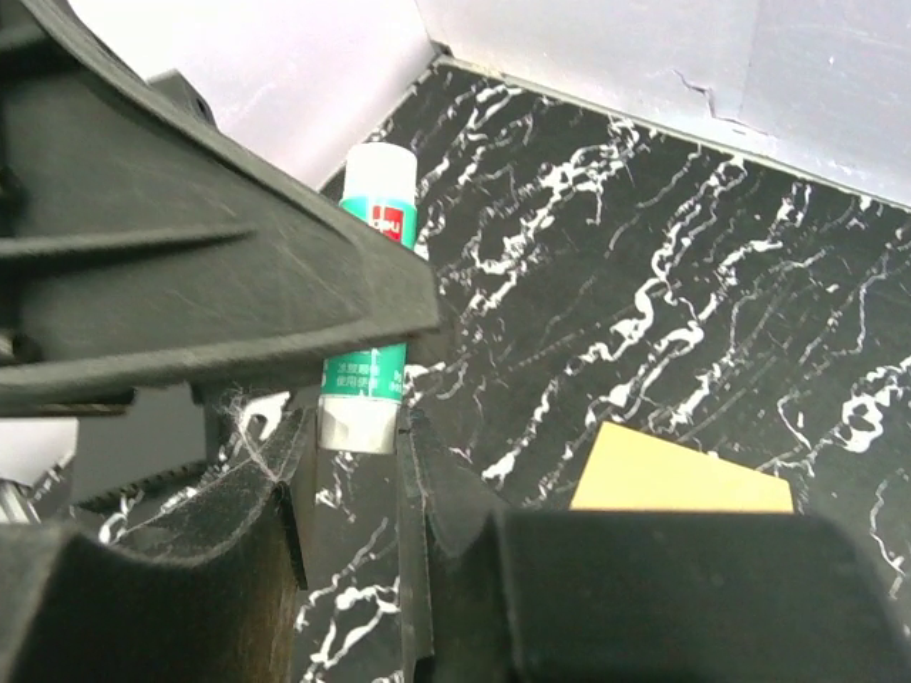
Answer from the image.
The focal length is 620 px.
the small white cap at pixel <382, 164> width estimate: 1.7 centimeters
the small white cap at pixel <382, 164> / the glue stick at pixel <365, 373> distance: 5.0 centimeters
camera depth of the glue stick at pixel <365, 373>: 14.1 centimeters
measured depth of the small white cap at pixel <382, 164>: 14.8 centimeters
